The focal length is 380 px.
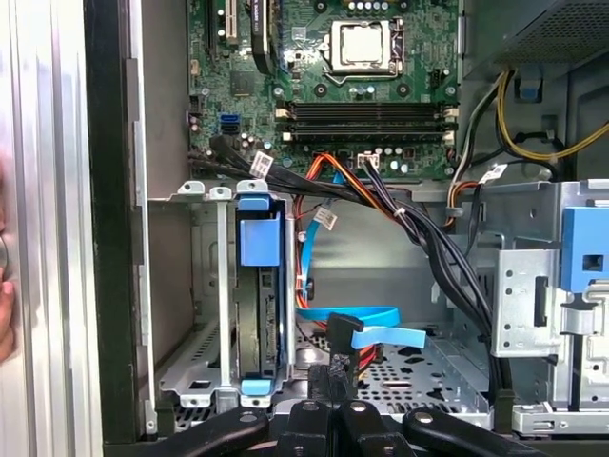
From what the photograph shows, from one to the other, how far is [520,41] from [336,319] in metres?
0.25

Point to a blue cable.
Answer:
(381, 328)

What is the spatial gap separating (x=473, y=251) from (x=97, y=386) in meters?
0.39

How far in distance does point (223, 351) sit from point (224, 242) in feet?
0.21

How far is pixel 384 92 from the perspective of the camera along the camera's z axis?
34.0 cm

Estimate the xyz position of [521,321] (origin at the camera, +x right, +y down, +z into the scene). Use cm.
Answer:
(12.1, 4.9, 20.8)

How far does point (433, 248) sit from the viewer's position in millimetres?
270

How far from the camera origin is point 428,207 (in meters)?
0.36

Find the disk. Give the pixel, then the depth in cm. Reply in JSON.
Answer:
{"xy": [255, 328], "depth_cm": 21.9}

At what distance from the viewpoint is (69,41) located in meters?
0.36

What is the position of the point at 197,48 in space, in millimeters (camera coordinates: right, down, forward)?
(-97, -167, 338)

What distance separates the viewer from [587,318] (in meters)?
0.20

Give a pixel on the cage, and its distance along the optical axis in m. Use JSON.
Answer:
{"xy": [191, 362], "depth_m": 0.257}

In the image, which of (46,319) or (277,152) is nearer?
(277,152)

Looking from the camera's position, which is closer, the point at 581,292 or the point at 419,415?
the point at 419,415

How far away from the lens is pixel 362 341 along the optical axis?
16.5 centimetres

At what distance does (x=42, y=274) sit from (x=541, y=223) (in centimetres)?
43.5

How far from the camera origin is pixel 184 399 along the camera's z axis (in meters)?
0.21

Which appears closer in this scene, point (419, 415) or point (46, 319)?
point (419, 415)

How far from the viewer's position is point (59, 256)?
37.3 cm
